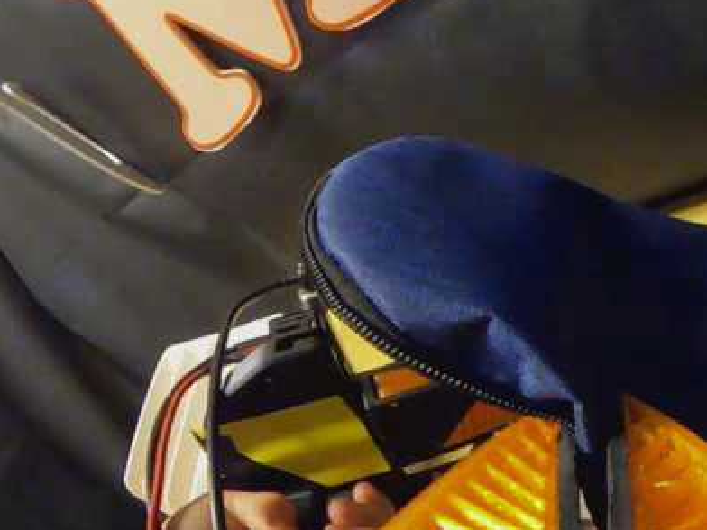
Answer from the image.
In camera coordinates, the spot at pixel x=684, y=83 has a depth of 0.363 m.
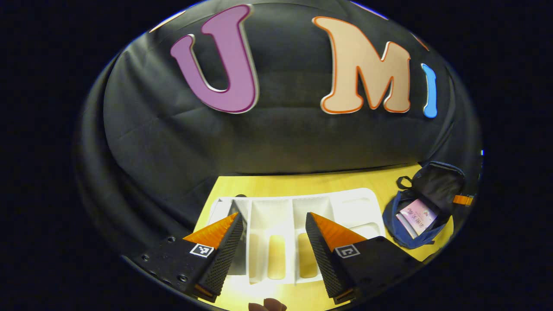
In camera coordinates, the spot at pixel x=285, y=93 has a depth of 0.288 m.
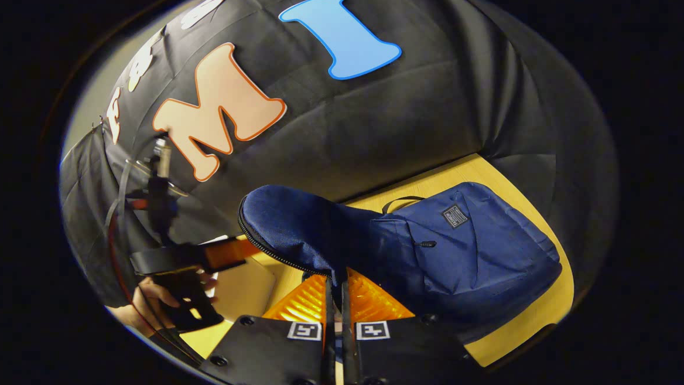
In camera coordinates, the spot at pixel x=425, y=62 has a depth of 0.277 m.
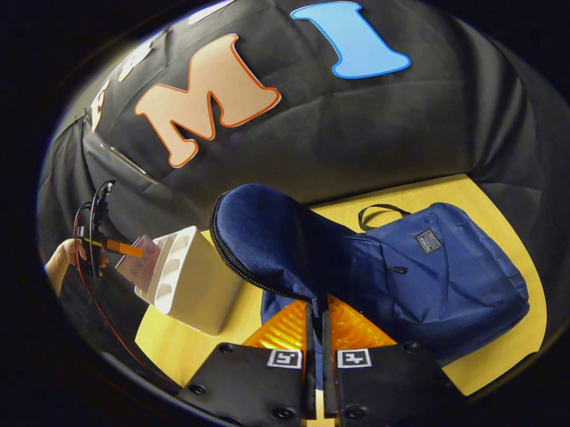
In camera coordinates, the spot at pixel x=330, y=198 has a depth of 0.498 m.
